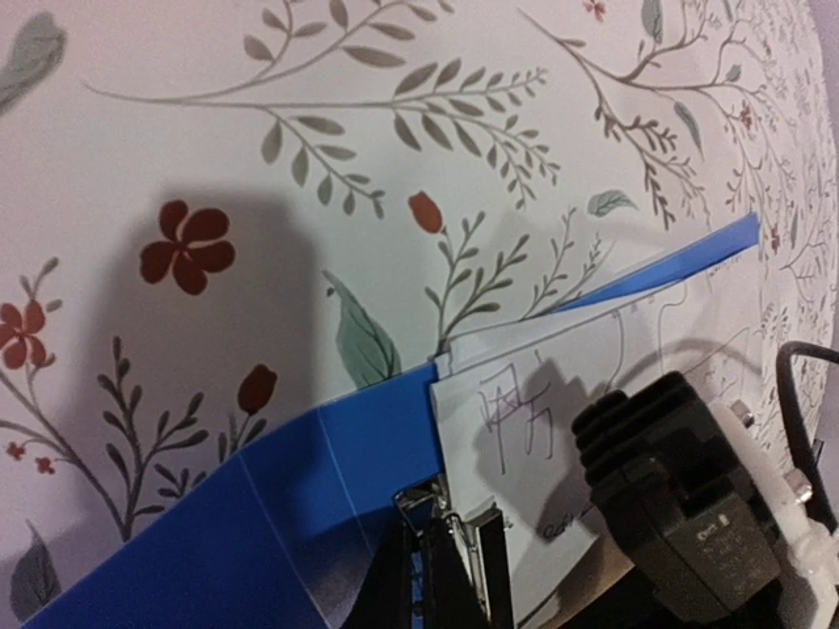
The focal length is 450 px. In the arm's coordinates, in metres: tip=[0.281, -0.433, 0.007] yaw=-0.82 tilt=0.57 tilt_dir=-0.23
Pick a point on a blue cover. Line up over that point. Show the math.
Blue cover: pixel (269, 547)
Going straight down, the gripper lands at: (403, 524)
Error right in the picture ≈ -0.033 m
Error up in the picture ≈ 0.003 m
Picture right, in the arm's axes = (cos(yaw), sin(yaw)) = (cos(-0.82), sin(-0.82)) = (0.682, -0.731)
Picture up, in the arm's axes = (-sin(yaw), cos(yaw)) = (0.731, 0.682)
Move = error right × picture right + error up × picture up = -0.033 × (0.682, -0.731) + 0.003 × (0.731, 0.682) = (-0.020, 0.026) m
Goal = tip + move = (0.281, -0.433) + (-0.020, 0.026) = (0.261, -0.407) m
Length of the move = √((-0.020)² + 0.026²) = 0.033 m
Lined up before moving (within 0.02 m)? 0.033 ≥ 0.02, so no
